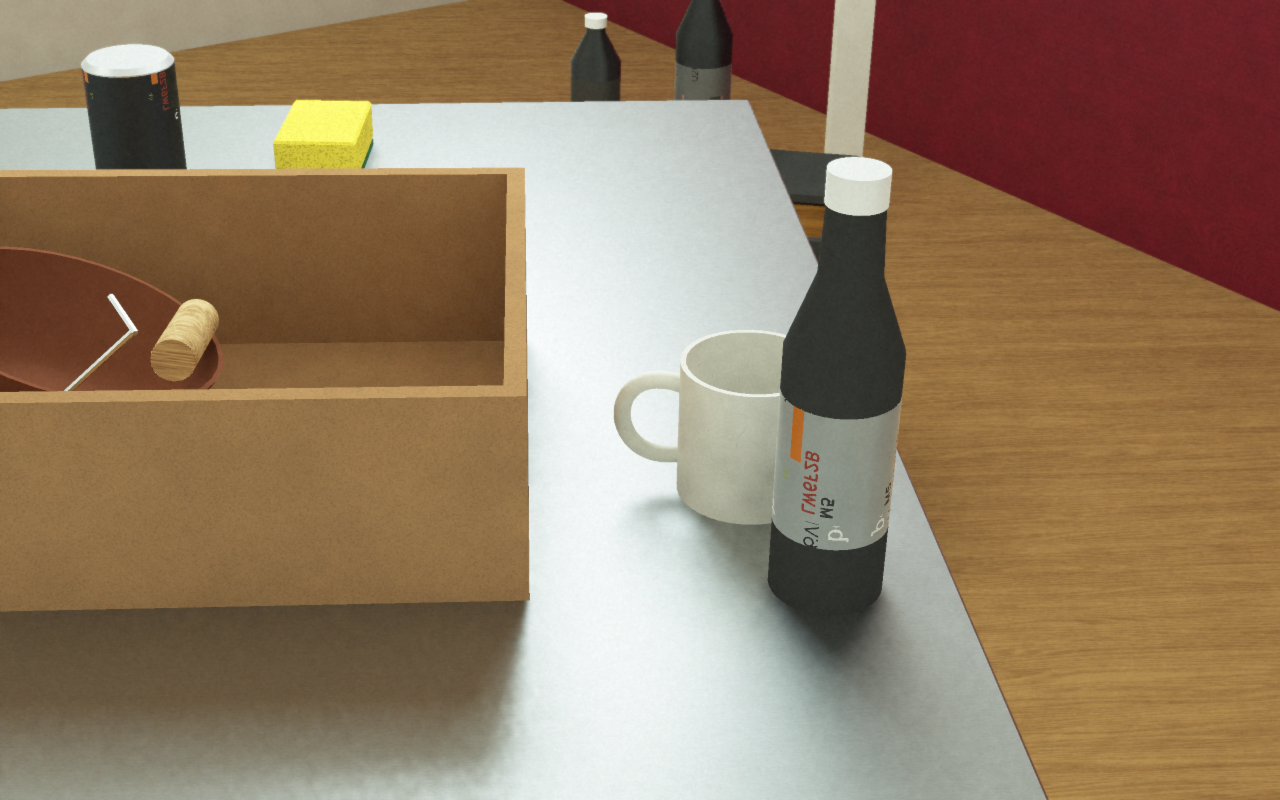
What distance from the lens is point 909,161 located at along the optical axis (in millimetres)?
4046

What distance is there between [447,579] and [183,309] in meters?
0.23

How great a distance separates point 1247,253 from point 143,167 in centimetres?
263.3

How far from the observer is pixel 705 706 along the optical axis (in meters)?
0.82

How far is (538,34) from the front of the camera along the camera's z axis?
15.939ft

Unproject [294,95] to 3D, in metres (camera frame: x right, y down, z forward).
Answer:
(-0.871, -0.768, 4.373)

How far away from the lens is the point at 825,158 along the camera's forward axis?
7.969 feet

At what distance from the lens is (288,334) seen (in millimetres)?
1130

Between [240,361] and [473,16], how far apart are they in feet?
13.26

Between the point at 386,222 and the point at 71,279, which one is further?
the point at 386,222

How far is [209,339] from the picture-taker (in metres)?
0.97

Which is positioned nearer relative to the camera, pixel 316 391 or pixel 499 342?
pixel 316 391

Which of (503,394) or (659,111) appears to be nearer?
(503,394)

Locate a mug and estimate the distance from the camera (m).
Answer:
(718, 423), 0.933 m

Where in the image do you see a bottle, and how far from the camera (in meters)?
[839, 408], 0.827 meters

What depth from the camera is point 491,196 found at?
1.09 metres

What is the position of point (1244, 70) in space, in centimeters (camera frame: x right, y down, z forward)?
(114.7, -62.5, 329.0)

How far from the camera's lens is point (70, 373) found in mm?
1002

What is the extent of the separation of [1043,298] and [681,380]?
2.58 metres
